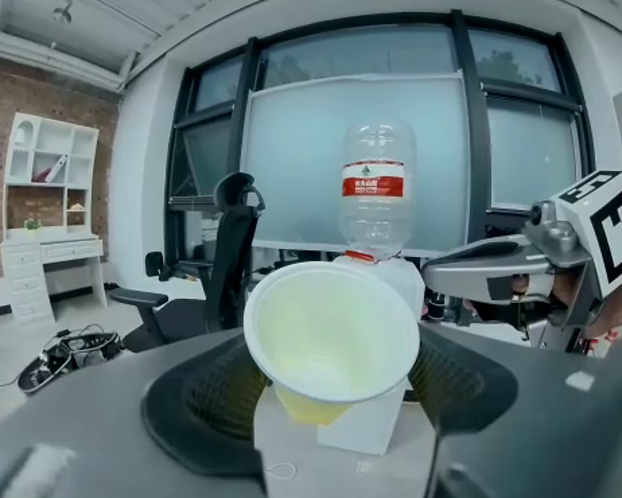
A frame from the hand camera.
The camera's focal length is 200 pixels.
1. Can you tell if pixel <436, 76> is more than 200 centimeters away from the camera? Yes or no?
no
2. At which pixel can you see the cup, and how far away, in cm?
<331, 337>, 9.7 centimeters
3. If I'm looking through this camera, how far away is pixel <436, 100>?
Estimated at 93.8 centimeters.
